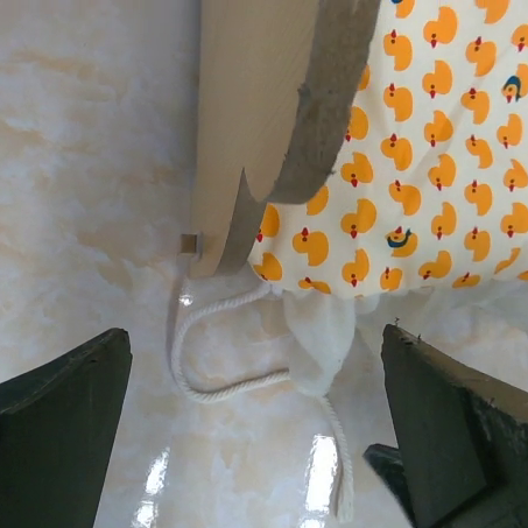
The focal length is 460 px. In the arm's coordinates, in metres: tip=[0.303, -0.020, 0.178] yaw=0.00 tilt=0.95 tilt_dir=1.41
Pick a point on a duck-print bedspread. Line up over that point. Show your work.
Duck-print bedspread: at (473, 177)
Where the gripper would land: (203, 323)
Error right in the image: about 0.112 m
Error up in the image: about 0.071 m
Image right, in the arm's axes = (cos(yaw), sin(yaw)) = (cos(0.00), sin(0.00)) = (1.000, 0.000)
Image up, in the arm's axes = (-sin(yaw), cos(yaw)) = (0.000, 1.000)
Move = error right * image right + error up * image up = 0.112 * (1.000, 0.000) + 0.071 * (0.000, 1.000) = (0.112, 0.071) m
Goal = tip + move = (0.303, -0.020) + (0.112, 0.071) = (0.415, 0.051) m
Distance to move = sqrt(0.112^2 + 0.071^2) = 0.133 m
Lined up before moving (within 0.02 m)? 0.133 >= 0.02, so no
